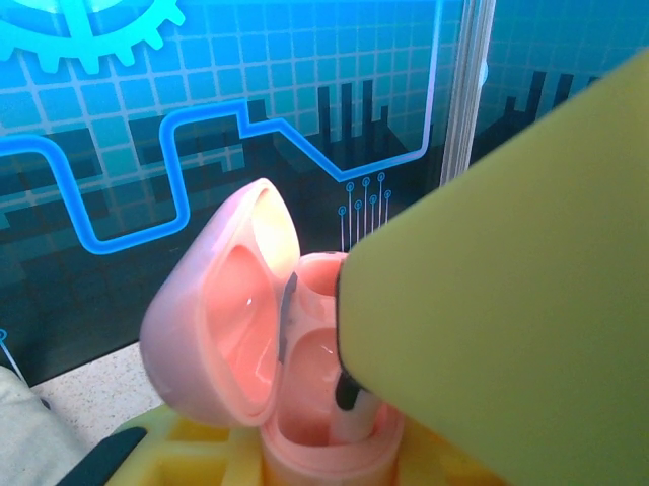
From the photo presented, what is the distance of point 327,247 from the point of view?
707 mm

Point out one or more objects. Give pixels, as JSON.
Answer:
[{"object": "salmon-pink charging case", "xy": [305, 406]}]

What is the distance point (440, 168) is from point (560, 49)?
0.286m

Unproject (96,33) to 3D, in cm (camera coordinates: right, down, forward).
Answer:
(-23.0, -21.1, 39.4)

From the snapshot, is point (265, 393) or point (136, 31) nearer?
point (265, 393)

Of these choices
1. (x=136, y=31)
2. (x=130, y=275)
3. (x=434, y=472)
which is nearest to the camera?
(x=434, y=472)

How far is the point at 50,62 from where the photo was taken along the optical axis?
15.01 inches

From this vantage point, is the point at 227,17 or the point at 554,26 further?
the point at 554,26

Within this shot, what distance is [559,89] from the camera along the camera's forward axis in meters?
0.619

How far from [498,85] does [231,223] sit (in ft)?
2.491

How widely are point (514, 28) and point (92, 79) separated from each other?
0.629 m

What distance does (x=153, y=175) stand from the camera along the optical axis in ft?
1.577

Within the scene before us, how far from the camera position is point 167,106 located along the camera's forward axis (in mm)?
460

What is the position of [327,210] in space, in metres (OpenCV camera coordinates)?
(0.004, -0.055, 0.673)

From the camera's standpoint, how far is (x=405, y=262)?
3.7 cm

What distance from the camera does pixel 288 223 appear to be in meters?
0.094

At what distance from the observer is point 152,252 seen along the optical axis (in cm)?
51.7

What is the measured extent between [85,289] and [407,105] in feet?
1.863
